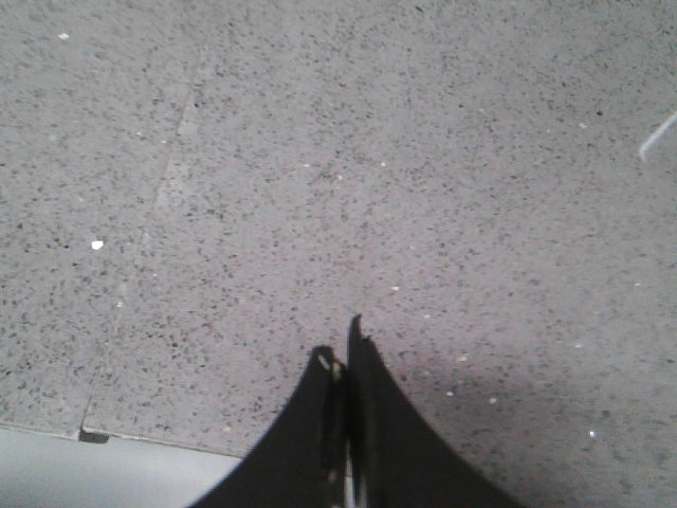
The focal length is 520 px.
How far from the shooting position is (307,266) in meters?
0.261

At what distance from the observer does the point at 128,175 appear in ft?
0.894

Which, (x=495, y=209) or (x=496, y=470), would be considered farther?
(x=495, y=209)

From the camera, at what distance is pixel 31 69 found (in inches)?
11.52

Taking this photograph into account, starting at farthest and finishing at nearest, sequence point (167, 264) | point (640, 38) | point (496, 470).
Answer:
1. point (640, 38)
2. point (167, 264)
3. point (496, 470)

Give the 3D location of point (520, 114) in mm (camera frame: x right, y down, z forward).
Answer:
(109, -74, 306)

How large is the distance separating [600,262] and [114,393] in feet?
0.804

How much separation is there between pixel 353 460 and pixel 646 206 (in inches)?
10.20

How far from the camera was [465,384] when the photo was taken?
0.244m

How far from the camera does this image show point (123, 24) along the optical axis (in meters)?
0.308

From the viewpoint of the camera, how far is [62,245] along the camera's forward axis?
256 mm

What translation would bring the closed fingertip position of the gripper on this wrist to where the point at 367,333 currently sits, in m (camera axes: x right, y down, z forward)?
(0.013, 0.012, 0.133)

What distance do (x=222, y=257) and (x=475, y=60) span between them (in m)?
0.194

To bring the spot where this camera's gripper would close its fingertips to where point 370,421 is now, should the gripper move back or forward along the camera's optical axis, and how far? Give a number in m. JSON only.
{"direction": "back", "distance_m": 0.035}

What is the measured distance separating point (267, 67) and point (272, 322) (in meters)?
0.152

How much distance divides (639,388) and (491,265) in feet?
0.290

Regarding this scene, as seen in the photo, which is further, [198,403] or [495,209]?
[495,209]

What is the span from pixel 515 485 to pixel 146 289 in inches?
7.45

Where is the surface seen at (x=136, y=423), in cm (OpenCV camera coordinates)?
(-8.6, 7.9, 22.7)

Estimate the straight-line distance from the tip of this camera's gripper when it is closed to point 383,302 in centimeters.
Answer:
14.1

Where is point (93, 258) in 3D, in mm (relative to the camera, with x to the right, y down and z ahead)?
(-117, 8, 254)

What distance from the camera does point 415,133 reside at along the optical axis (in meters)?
0.296

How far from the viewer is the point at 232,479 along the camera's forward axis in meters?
0.067

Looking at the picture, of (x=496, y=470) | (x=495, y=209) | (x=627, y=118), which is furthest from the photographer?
(x=627, y=118)

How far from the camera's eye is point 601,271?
0.271 m

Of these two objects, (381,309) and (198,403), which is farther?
(381,309)

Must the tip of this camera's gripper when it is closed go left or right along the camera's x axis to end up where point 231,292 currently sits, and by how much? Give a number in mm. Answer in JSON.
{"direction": "left", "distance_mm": 53}
